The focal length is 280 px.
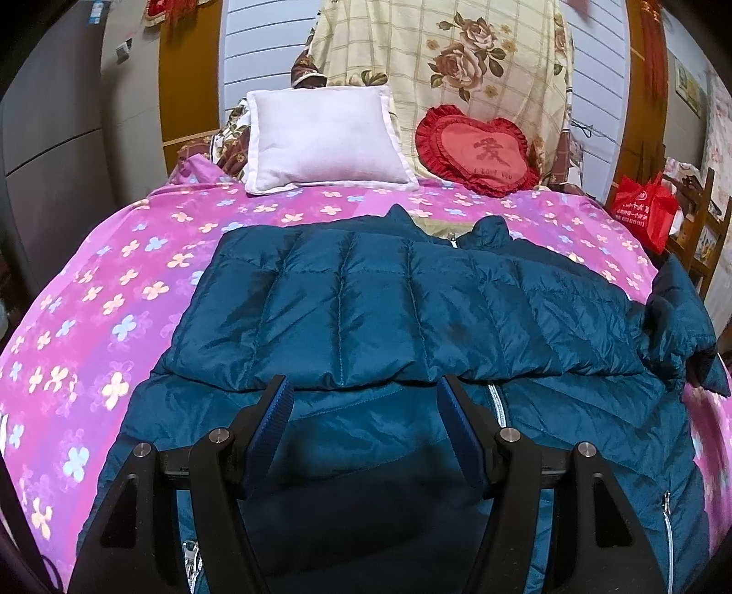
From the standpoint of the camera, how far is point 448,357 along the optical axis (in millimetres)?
182

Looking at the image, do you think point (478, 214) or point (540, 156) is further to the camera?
point (540, 156)

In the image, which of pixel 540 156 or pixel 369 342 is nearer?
pixel 369 342

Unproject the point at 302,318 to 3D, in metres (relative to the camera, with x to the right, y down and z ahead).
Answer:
(-0.047, 0.009, 0.202)

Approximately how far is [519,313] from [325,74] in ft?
2.745

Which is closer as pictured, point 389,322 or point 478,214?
point 389,322

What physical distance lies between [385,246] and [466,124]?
2.622 ft

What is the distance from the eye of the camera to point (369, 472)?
0.449 ft

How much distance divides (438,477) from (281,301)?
6.64 inches

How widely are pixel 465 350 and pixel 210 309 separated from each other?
0.190m

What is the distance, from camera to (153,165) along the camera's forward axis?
3.111ft

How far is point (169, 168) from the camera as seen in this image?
3.109ft

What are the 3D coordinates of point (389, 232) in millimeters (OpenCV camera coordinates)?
(28, -92, 344)

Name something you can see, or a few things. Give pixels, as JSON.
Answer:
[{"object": "wooden chair", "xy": [700, 229]}]

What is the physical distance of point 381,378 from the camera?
0.580ft

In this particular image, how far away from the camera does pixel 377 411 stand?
171 millimetres

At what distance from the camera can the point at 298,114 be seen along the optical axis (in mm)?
579

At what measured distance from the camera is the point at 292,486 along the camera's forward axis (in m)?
0.127
